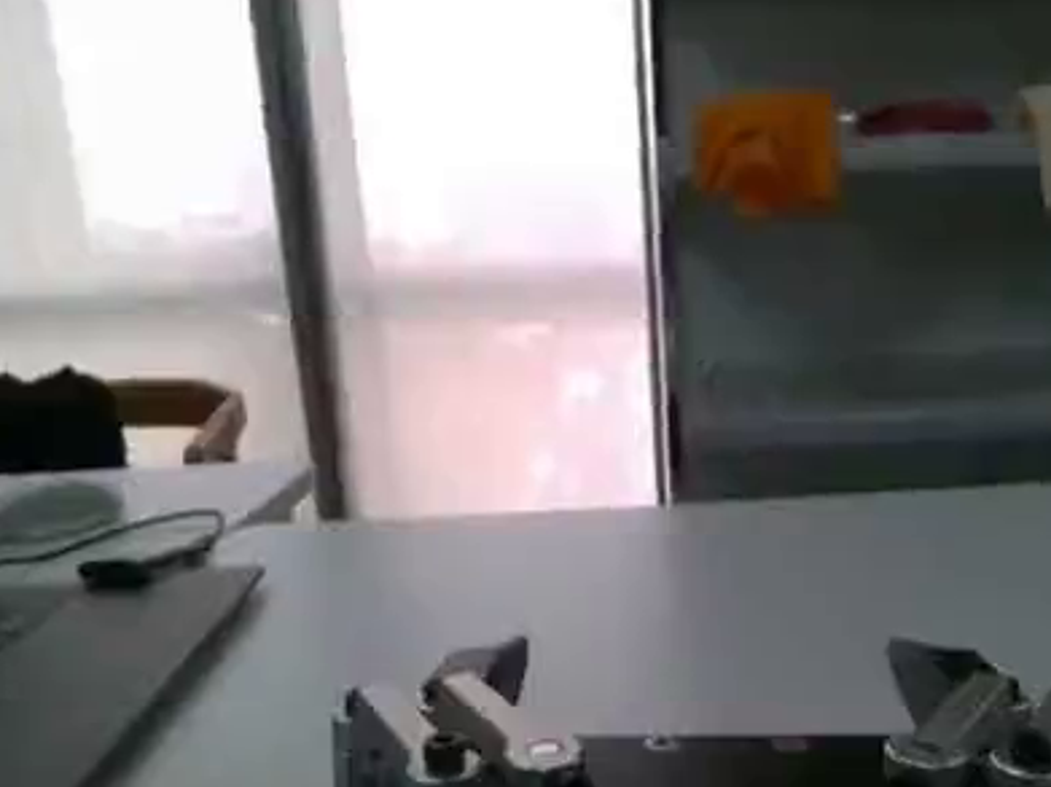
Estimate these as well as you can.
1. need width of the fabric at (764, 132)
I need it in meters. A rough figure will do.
approx. 0.18 m
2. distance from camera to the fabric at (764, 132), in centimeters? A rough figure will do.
approx. 111 cm
